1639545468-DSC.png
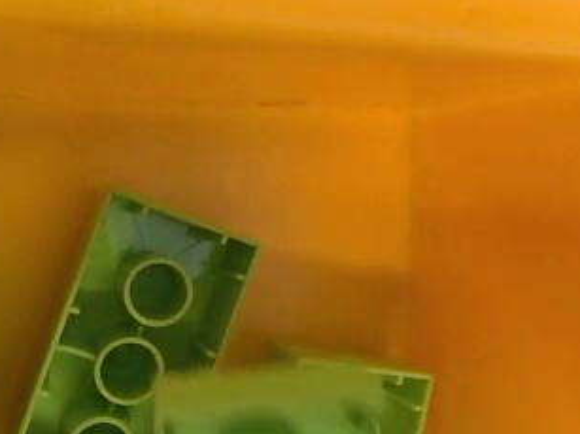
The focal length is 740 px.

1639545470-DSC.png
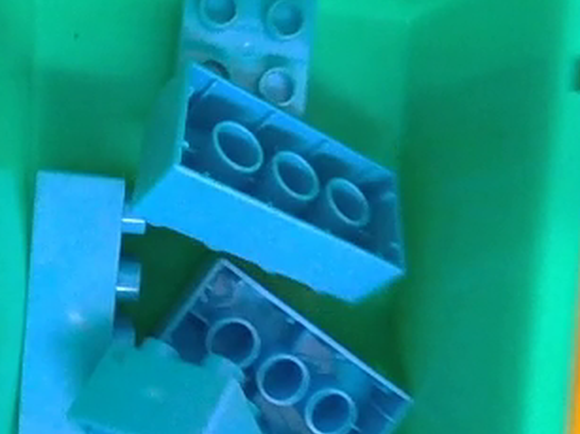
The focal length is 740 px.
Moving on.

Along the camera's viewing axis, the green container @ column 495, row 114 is 16.1 cm out.
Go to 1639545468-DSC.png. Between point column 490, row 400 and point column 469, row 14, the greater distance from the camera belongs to point column 490, row 400.
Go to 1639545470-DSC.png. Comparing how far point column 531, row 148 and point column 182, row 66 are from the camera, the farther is point column 182, row 66.
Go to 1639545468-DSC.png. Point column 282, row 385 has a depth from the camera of 12.4 cm.
